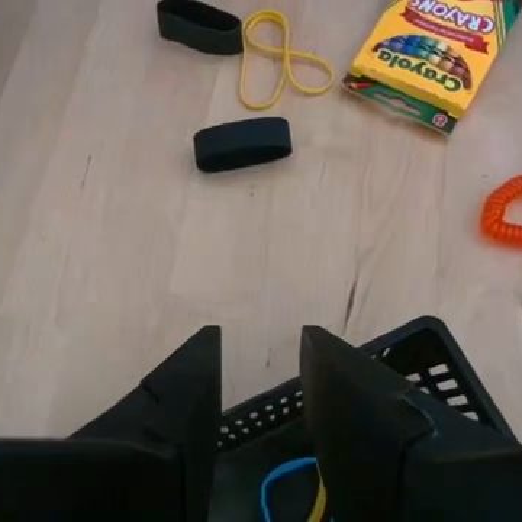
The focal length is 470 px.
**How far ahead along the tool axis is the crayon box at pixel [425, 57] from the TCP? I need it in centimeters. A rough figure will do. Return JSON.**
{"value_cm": 20}

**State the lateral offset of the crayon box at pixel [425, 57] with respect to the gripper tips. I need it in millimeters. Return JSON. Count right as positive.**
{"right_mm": 113}

